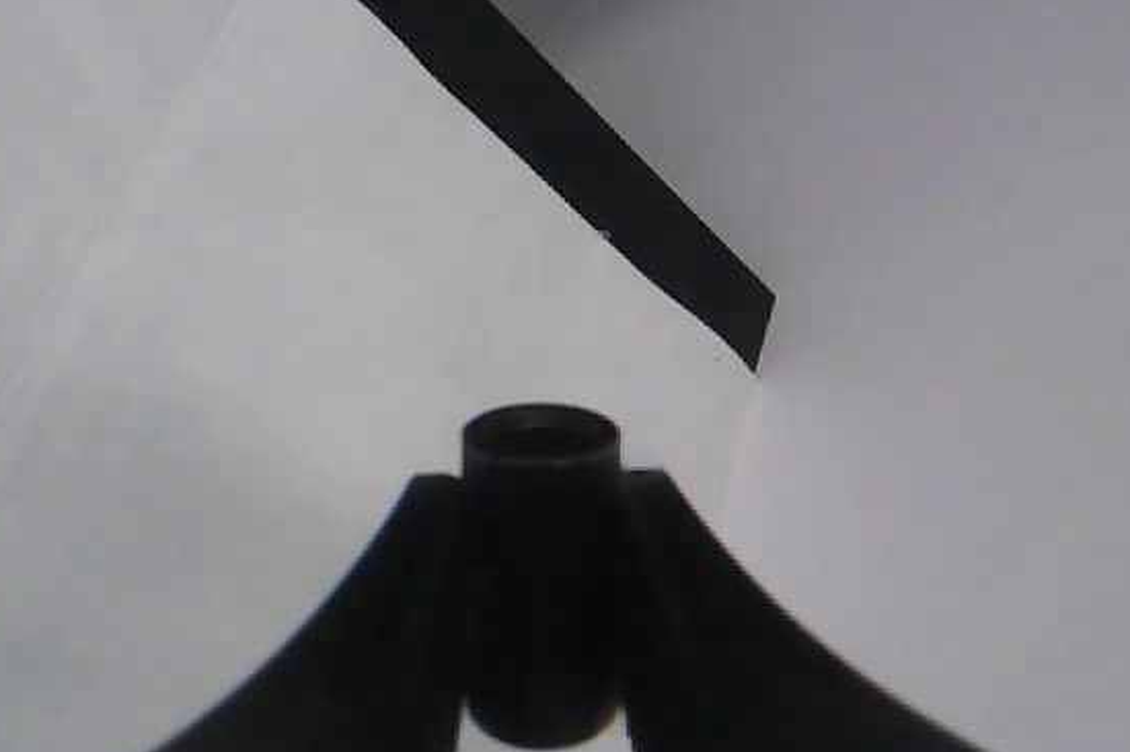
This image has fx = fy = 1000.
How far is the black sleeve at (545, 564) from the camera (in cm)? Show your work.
Physical size: about 3.8 cm
Edges: (545, 405), (545, 750)
Apparent size = 750 - 405 = 345 px
Distance from the camera = focal length * physical size / apparent size = 1000 * 3.8 / 345 = 11.0 cm
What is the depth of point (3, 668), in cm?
33.0
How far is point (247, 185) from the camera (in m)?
0.410
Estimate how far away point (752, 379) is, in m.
0.633
